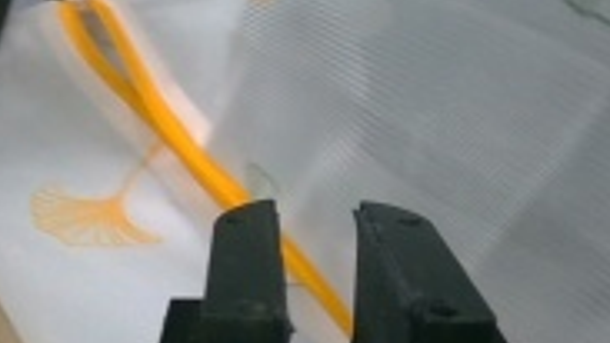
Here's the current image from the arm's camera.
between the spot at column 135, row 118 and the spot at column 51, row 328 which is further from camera The spot at column 135, row 118.
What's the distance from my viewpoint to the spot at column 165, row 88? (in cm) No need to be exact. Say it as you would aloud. Twenty-five centimetres.
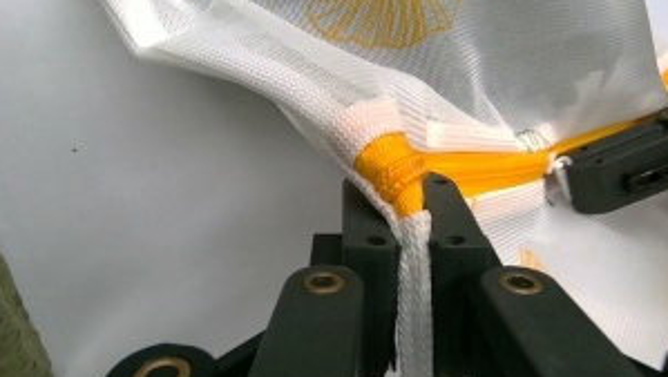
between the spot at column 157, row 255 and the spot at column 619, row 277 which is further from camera The spot at column 619, row 277.
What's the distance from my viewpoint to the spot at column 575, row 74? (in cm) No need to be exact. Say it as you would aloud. Eighteen centimetres.
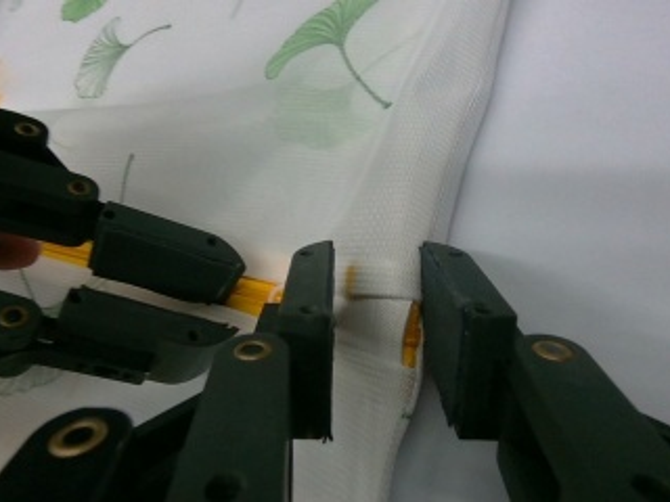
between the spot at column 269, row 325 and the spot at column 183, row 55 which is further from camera The spot at column 183, row 55.
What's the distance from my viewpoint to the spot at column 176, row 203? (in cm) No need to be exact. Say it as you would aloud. Seventeen centimetres.
